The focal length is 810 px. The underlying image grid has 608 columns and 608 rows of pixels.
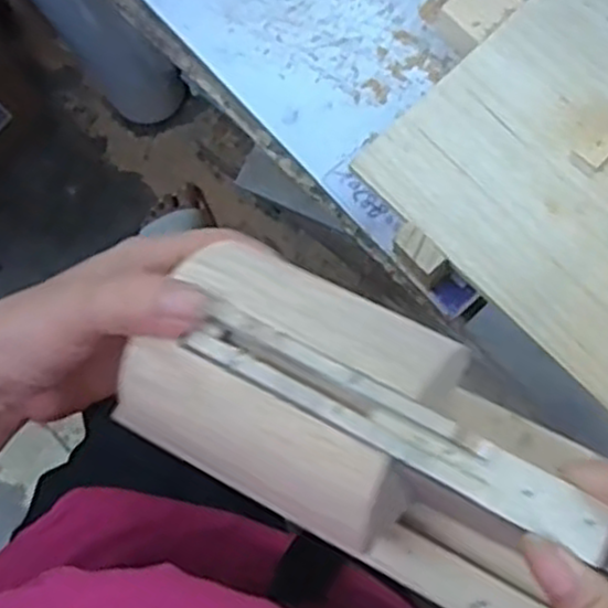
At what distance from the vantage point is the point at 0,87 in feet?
3.616

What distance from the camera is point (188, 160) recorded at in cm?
118.7

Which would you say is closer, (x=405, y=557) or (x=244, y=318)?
(x=244, y=318)

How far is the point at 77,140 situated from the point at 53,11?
252 mm

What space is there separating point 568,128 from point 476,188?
5.7cm

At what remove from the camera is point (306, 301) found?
0.931 feet

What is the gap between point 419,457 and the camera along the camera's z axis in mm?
248

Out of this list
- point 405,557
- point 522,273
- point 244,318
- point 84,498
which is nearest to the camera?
point 244,318

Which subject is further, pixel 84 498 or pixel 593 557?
pixel 84 498

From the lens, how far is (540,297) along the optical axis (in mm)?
373

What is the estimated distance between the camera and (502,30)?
1.344 ft

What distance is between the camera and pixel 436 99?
1.325 ft

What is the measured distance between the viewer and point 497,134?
1.301 ft

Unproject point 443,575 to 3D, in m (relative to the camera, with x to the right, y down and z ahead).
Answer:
(0.053, 0.100, 0.304)

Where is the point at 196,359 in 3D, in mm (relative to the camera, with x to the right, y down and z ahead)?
(-34, 18, 281)

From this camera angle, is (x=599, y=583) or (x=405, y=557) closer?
(x=599, y=583)

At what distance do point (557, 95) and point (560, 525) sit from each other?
24.1 centimetres

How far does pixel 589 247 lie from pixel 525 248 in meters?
0.031

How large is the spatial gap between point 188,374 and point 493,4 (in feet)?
0.877

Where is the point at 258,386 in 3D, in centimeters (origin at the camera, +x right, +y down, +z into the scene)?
(-1.4, 2.6, 27.0)

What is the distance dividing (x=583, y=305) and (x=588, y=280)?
0.012 metres

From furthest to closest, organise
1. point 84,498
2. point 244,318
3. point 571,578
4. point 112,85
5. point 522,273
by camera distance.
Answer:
point 112,85
point 84,498
point 522,273
point 244,318
point 571,578

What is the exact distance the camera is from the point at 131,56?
1.091m
